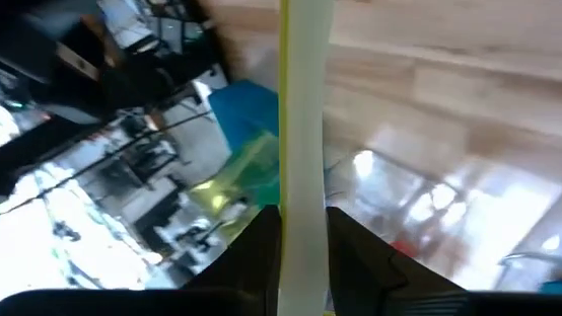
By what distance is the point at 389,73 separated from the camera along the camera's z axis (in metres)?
0.285

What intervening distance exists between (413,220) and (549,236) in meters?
0.144

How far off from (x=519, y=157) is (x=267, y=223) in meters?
0.239

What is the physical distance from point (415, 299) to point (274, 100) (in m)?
0.420

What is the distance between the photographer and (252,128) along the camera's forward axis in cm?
45.0

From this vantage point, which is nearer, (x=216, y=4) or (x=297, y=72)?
(x=297, y=72)

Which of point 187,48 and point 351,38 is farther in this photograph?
point 187,48

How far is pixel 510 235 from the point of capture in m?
0.299

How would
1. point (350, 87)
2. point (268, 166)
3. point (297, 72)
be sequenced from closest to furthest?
point (297, 72), point (350, 87), point (268, 166)

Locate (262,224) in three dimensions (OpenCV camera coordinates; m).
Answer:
(-0.005, 0.018, 0.088)

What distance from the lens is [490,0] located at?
0.638ft

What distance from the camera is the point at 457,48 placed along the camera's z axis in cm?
22.7

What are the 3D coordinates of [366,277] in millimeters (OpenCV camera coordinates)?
(17, 24, 65)

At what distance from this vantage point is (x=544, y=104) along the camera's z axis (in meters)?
0.209

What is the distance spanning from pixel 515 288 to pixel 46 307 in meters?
0.424

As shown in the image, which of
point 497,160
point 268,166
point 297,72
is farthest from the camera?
point 268,166

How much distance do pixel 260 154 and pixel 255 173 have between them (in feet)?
0.101

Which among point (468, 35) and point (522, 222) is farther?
point (522, 222)

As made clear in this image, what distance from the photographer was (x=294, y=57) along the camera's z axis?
91 mm

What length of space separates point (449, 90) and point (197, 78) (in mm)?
382

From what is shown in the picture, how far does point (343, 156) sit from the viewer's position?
0.426 meters

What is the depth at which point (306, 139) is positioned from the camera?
0.309ft

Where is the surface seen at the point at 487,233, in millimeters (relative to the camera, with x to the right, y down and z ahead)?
(202, 74, 319)
